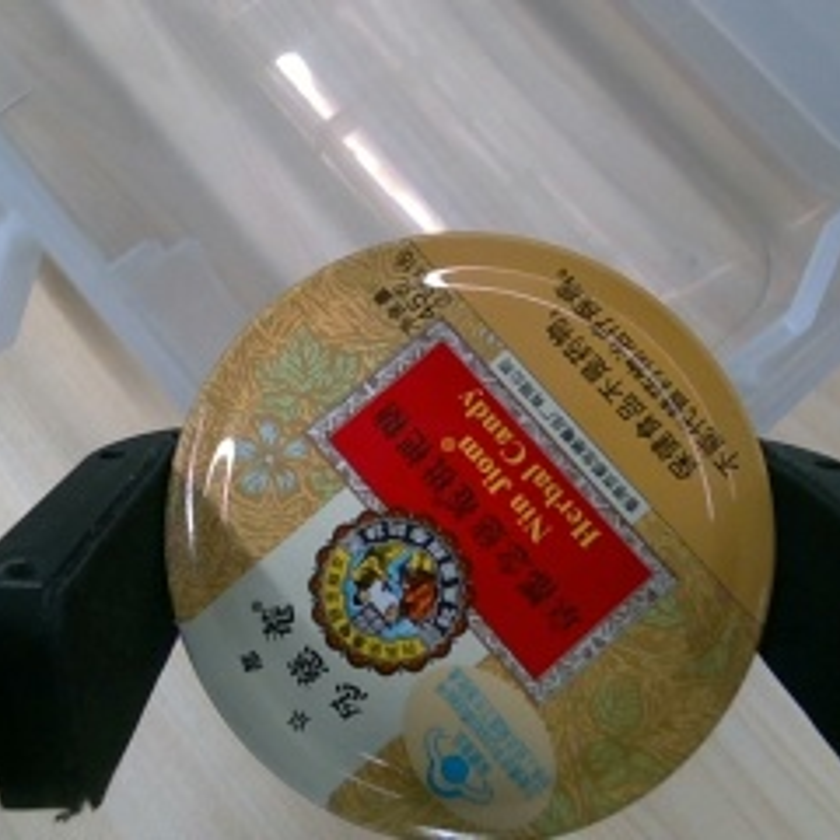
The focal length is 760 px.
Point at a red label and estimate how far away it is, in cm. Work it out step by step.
Location: (435, 446)
Endpoints: (387, 390), (594, 627)
Size in the image = √((594 − 387)² + (627 − 390)²) = 315 px
Actual size ≈ 3.3 cm
Depth = focal length × actual size ÷ size in the image = 760 × 3.3 ÷ 315 = 8.0 cm
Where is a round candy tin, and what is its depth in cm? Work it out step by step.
Location: (470, 547)
Endpoints: (169, 535), (771, 535)
Size in the image = 771 − 169 = 602 px
Actual size ≈ 6.6 cm
Depth = focal length × actual size ÷ size in the image = 760 × 6.6 ÷ 602 = 8.3 cm
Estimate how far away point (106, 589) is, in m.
0.073
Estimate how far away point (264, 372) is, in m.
0.083
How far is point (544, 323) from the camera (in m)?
0.082
